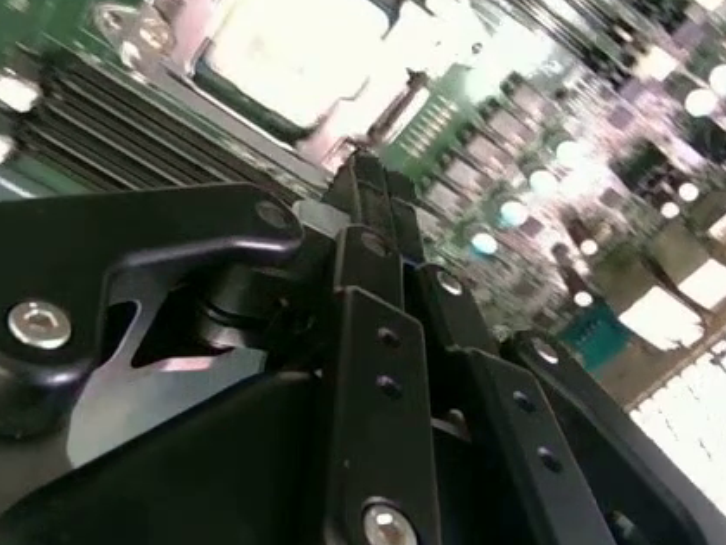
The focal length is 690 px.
> What's the camera's distance to point (491, 123) (centimetres)?
21.6cm.
> Point (631, 535) and point (76, 125): which is further from the camera?
Point (76, 125).
> Depth of point (21, 421) from the viewer (centimetres)?
6.9cm.
> Can you measure point (458, 476) to point (21, 421) (centimetres)?
5.0cm.
